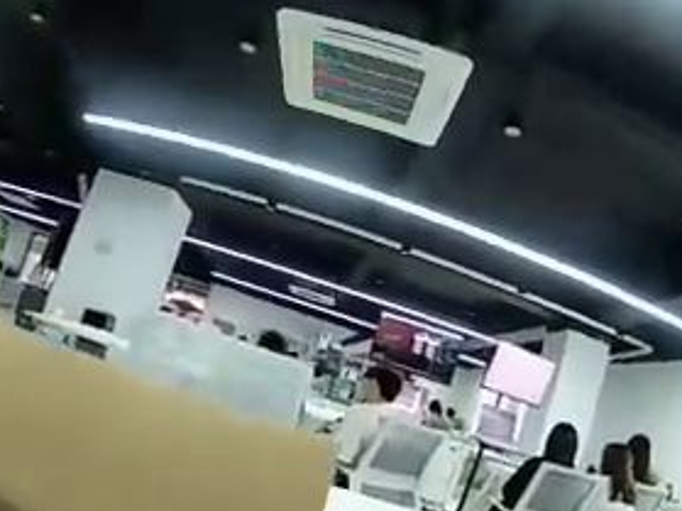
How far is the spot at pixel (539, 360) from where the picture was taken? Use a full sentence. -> The depth of the spot at pixel (539, 360) is 357.6 centimeters.
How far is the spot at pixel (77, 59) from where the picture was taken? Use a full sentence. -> The depth of the spot at pixel (77, 59) is 318.3 centimeters.
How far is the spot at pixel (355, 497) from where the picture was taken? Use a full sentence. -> The depth of the spot at pixel (355, 497) is 97.7 centimeters.
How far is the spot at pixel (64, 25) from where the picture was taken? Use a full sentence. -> The depth of the spot at pixel (64, 25) is 280.2 centimeters.
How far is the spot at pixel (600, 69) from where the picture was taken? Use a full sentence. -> The depth of the spot at pixel (600, 69) is 229.1 centimeters.
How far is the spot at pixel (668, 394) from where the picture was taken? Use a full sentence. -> The depth of the spot at pixel (668, 394) is 464.5 centimeters.
